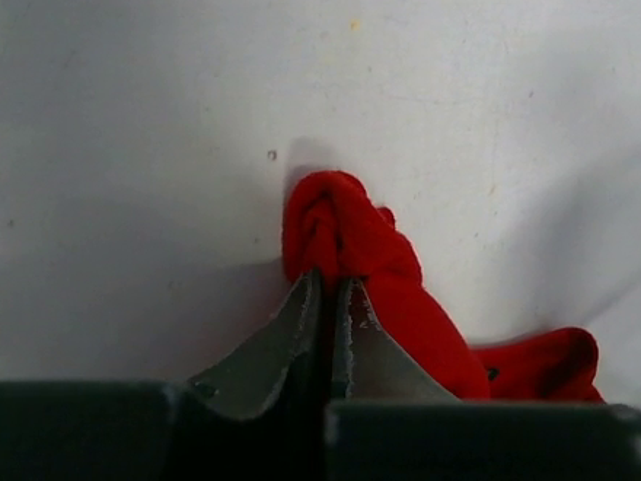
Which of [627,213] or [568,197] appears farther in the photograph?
[627,213]

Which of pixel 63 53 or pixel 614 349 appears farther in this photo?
pixel 614 349

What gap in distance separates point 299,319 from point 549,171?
0.175m

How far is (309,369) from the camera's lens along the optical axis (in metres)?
0.088

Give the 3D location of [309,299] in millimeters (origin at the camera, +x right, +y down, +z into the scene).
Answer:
(-2, 12, 123)

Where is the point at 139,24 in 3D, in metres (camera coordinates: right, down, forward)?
(-0.038, -0.045, 0.120)

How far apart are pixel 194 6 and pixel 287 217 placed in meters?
0.058

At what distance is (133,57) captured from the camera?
121 millimetres

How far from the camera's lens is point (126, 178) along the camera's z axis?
0.126 m

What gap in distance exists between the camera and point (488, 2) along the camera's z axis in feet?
0.621

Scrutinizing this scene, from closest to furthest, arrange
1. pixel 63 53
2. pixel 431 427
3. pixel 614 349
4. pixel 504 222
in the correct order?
pixel 431 427
pixel 63 53
pixel 504 222
pixel 614 349

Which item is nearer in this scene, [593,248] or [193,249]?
[193,249]

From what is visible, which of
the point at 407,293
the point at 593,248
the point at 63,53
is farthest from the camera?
the point at 593,248

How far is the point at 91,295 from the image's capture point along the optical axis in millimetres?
128

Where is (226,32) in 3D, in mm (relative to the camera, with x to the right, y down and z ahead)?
(-22, -48, 133)

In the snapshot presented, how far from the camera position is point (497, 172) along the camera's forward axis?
217 millimetres

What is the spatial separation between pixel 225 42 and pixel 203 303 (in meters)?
0.064

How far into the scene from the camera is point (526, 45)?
210 mm

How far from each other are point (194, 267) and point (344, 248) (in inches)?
1.52

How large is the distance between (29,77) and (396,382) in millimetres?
88

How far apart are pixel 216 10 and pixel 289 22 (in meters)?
0.020

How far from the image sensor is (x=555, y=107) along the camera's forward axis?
0.766ft

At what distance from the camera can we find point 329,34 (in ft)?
0.495
